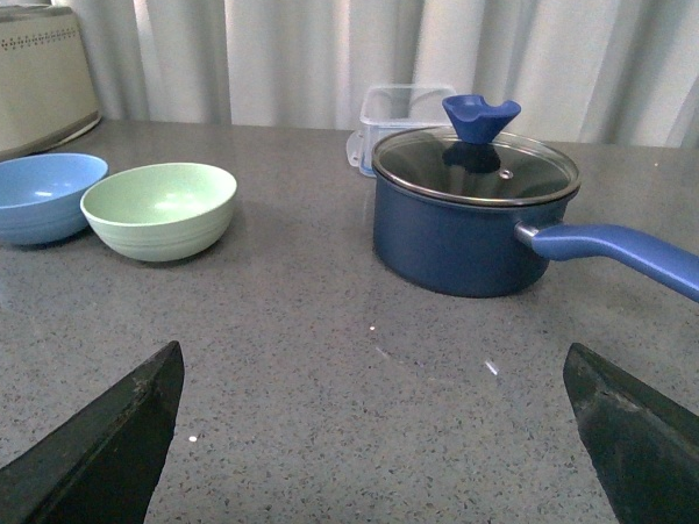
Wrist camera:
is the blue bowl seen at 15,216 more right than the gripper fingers no
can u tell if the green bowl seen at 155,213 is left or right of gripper left
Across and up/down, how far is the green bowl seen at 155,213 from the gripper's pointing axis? 18.6 cm left / 13.5 cm down
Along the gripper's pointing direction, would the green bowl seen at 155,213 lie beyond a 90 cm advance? no
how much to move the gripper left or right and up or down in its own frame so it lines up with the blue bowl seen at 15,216 27.9 cm left / 10.4 cm down
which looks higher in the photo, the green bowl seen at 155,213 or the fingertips the green bowl seen at 155,213
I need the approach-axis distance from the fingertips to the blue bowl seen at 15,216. 28.3 cm
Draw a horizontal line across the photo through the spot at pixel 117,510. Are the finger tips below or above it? above
